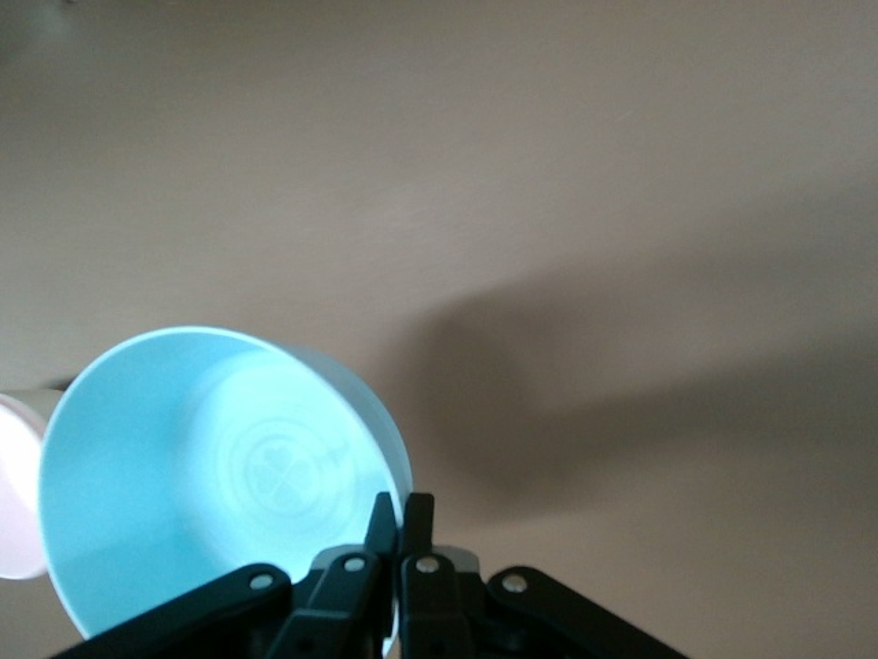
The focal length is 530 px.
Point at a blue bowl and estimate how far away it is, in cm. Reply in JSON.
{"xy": [206, 467], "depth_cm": 19.7}
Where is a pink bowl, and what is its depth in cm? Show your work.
Pixel: (17, 481)
Opposite edges: (30, 390), (30, 577)
Size in the image = 577 - 390 = 187 px
True size ≈ 11.2 cm
Distance = focal length * true size / size in the image = 530 * 11.2 / 187 = 31.7 cm
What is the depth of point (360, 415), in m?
0.14
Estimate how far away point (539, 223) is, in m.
0.26
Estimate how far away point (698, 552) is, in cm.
26.5
